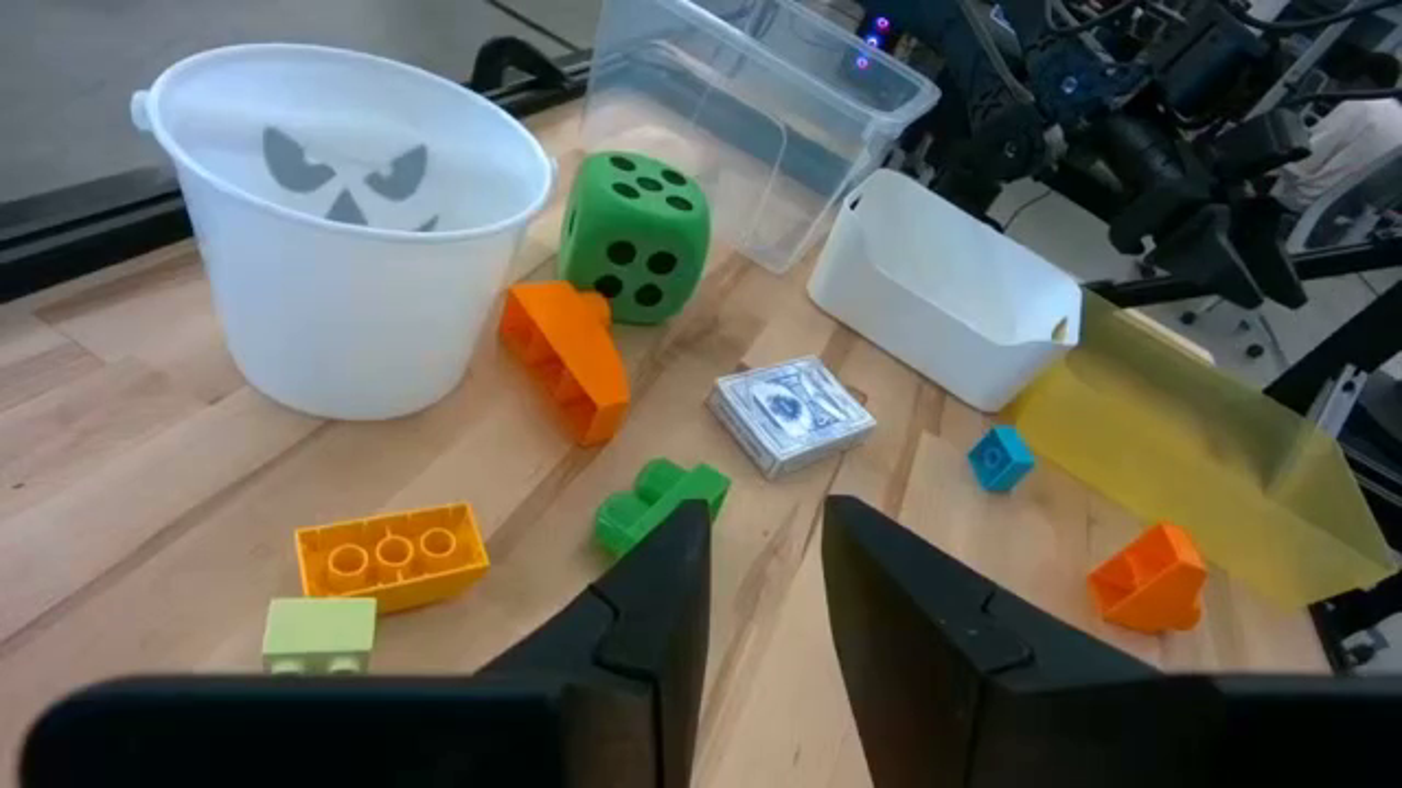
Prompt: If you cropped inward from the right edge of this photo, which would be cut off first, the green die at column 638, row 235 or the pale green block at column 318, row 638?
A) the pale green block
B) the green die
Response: B) the green die

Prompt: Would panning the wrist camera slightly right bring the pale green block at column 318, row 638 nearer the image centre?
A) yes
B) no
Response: B) no

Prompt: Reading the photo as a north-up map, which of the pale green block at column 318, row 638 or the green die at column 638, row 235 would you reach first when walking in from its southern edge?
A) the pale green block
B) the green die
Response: A) the pale green block

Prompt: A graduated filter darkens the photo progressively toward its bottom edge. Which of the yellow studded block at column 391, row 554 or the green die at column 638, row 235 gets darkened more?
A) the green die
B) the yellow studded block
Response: B) the yellow studded block

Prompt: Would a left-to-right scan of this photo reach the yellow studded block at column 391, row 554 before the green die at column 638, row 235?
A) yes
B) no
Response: A) yes

